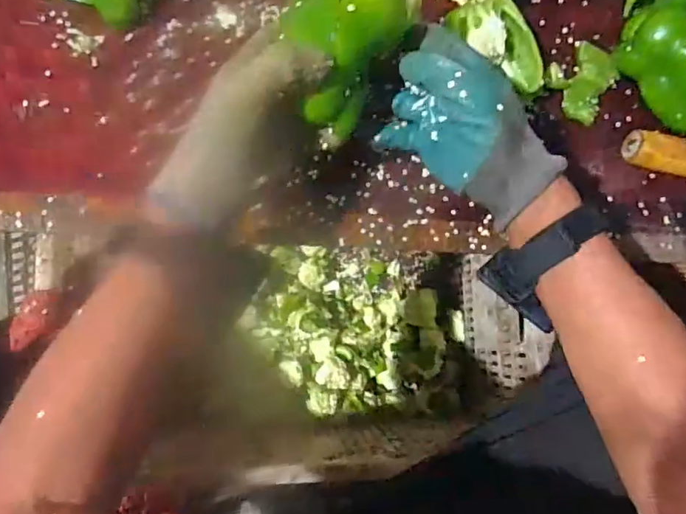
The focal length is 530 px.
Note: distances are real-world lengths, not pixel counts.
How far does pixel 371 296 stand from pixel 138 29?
0.47m

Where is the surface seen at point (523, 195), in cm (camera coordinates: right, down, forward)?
(11.5, -3.9, 34.3)

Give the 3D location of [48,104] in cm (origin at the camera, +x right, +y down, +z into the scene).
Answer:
(-25.4, -13.1, 44.4)

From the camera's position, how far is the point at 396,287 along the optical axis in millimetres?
788

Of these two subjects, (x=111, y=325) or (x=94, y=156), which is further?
(x=94, y=156)

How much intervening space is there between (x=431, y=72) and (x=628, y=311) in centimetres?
19.4

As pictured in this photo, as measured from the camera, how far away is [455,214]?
0.47 meters

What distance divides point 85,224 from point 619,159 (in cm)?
46.9

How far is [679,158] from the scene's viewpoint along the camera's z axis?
1.512ft

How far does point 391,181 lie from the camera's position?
467mm

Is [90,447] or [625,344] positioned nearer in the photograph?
[90,447]

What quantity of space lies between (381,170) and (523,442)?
0.814 ft

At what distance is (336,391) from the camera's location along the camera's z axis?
27.06 inches

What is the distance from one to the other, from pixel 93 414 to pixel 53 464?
1.29 inches

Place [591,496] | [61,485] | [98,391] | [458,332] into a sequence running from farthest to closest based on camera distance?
[458,332] > [591,496] > [98,391] > [61,485]

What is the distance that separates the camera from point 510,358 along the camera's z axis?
61.5 cm

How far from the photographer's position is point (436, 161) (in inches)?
15.75

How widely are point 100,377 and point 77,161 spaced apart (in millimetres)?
221

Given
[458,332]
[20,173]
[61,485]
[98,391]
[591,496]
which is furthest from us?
[458,332]

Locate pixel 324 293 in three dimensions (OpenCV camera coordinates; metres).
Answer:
(-0.028, 0.055, 0.767)

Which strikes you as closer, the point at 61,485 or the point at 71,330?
the point at 61,485

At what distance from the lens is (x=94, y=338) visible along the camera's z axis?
30.7 centimetres

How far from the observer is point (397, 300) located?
0.78 meters
